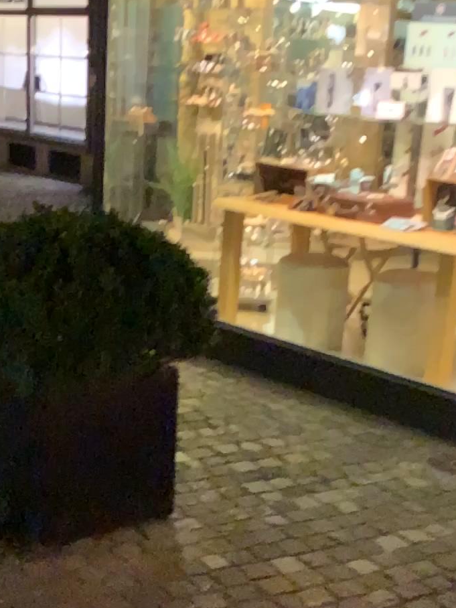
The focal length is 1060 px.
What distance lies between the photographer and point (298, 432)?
4.38 m

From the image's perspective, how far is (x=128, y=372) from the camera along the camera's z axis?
3100 mm

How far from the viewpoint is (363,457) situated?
4.11 m

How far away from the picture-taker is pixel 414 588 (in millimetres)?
3009

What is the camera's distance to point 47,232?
3.13 metres

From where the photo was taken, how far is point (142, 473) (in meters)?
3.38

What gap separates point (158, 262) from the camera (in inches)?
125

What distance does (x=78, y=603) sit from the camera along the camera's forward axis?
9.37 feet
